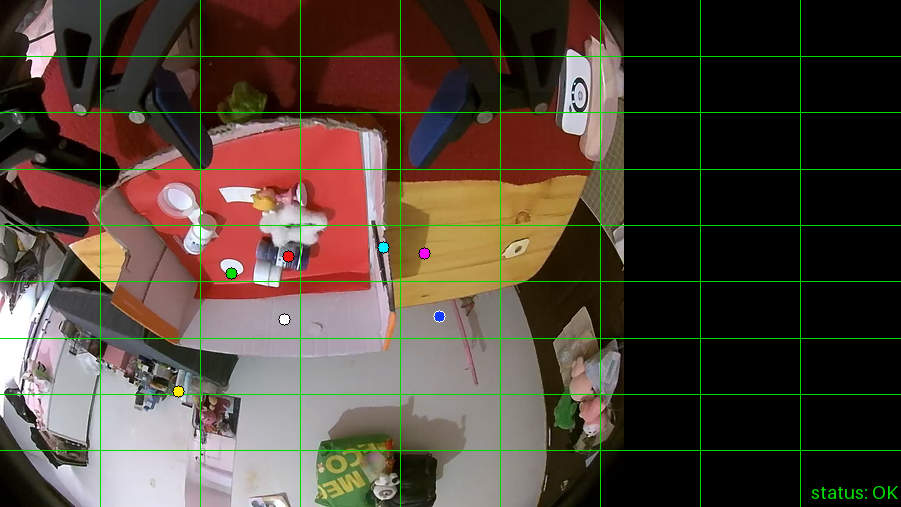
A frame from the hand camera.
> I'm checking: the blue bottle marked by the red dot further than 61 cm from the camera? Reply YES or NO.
NO.
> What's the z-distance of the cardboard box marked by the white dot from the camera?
Roughly 28 cm.
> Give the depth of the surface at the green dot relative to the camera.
Roughly 32 cm.
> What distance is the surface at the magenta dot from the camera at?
Roughly 29 cm.
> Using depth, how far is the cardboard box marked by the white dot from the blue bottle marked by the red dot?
Roughly 9 cm.
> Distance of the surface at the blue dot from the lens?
Roughly 115 cm.
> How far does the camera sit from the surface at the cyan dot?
Roughly 20 cm.
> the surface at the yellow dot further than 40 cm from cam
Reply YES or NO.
YES.
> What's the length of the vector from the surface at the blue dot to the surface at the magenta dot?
Roughly 112 cm.
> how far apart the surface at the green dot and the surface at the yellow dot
Roughly 106 cm.
